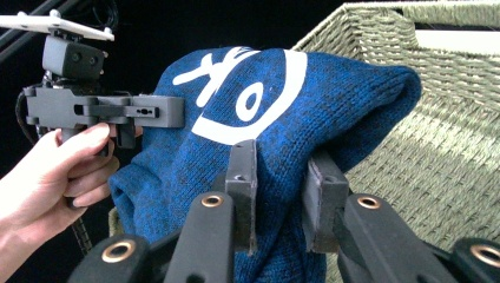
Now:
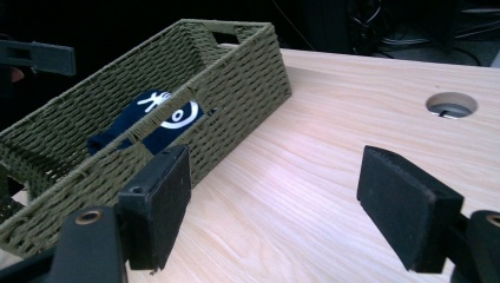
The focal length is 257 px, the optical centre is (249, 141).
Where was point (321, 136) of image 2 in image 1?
out of view
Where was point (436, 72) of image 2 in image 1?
out of view
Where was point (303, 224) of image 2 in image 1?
out of view
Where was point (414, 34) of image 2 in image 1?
out of view
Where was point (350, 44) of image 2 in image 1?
out of view
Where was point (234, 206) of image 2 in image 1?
out of view
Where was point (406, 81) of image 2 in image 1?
out of view
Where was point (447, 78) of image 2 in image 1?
out of view
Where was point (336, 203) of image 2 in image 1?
out of view
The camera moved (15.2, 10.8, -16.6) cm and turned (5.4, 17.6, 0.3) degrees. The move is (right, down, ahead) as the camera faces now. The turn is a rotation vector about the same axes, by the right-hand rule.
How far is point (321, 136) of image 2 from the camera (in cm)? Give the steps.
Same point in image 1: out of view, so can't triangulate
Depth by eye ≈ 33.8 cm
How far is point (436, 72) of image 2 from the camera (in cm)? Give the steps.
Same point in image 1: out of view, so can't triangulate
Depth by eye ≈ 35.2 cm
